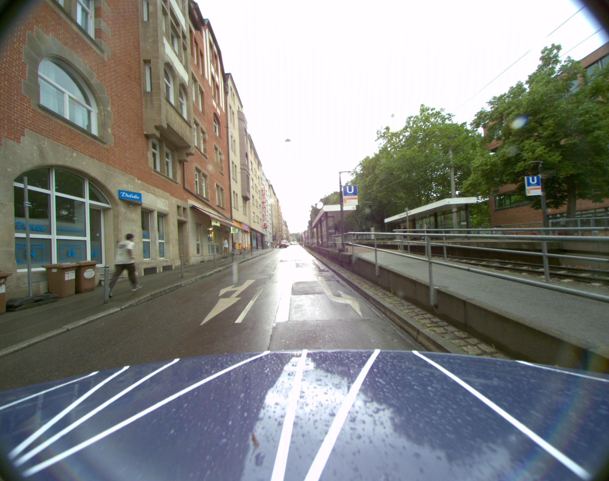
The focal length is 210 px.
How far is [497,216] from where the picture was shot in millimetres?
29925

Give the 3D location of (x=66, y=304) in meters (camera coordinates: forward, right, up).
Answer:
(5.66, -6.32, -1.62)

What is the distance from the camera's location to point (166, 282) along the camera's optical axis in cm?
832

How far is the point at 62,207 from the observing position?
10214 millimetres

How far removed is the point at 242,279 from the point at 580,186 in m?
22.3

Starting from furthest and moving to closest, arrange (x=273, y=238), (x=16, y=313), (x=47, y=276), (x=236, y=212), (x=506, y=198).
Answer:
(x=273, y=238)
(x=506, y=198)
(x=236, y=212)
(x=47, y=276)
(x=16, y=313)

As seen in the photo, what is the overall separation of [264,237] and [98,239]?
37.5 meters

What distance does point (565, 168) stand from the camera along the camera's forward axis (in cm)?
1338

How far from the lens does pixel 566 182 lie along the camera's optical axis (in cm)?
1482

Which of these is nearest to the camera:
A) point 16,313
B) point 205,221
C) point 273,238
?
point 16,313

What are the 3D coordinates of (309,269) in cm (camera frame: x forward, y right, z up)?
(1206, 21, -153)

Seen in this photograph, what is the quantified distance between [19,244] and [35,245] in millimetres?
323

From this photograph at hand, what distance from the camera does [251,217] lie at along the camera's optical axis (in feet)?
104

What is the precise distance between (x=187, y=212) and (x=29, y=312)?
9.24 m

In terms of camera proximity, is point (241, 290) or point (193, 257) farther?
point (193, 257)

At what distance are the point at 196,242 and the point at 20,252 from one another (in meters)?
9.17

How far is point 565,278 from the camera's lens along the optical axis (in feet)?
24.8

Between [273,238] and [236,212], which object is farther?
[273,238]

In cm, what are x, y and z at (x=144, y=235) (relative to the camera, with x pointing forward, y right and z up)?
(1008, -760, 36)

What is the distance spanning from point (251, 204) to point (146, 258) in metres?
22.7

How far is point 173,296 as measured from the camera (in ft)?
22.6

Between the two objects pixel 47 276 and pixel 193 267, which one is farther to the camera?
pixel 193 267

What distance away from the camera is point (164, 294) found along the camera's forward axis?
661cm
